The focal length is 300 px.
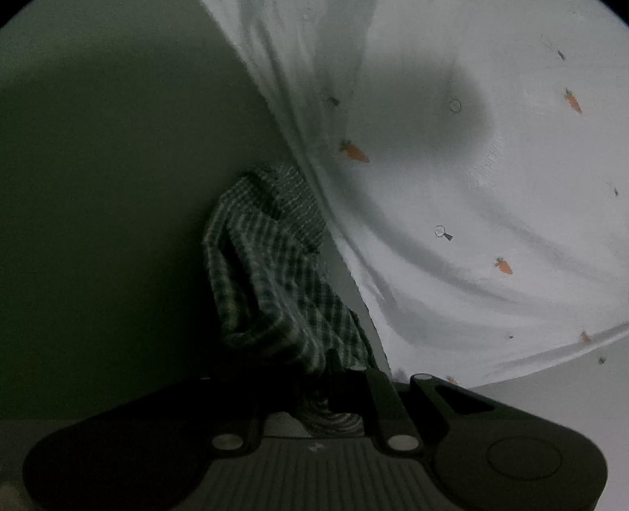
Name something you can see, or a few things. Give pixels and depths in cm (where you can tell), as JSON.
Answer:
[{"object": "white carrot-print sheet", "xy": [455, 187], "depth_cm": 58.5}, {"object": "green checked cloth", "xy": [271, 271]}]

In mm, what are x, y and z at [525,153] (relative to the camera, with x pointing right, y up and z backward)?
(445, 229, -494)

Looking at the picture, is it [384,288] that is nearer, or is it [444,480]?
[444,480]

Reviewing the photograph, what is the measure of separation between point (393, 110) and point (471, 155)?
0.184 m

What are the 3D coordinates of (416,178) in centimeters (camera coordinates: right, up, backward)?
(21.5, 16.6, -59.9)

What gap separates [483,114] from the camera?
1.571ft

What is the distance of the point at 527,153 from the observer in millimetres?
493

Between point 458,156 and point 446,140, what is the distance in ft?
0.144

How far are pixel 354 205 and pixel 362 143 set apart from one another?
15.4cm

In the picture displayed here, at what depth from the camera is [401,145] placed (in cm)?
56.5

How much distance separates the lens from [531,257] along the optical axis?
2.049 feet

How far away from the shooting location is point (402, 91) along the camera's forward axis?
1.638 ft

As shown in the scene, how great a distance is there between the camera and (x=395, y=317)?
0.836 meters

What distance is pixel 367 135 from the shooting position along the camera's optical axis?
573mm

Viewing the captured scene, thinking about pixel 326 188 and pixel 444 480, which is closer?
pixel 444 480

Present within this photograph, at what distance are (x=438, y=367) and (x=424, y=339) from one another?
0.154 meters

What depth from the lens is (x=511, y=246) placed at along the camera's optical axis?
24.59 inches

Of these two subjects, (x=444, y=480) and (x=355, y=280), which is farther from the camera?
(x=355, y=280)
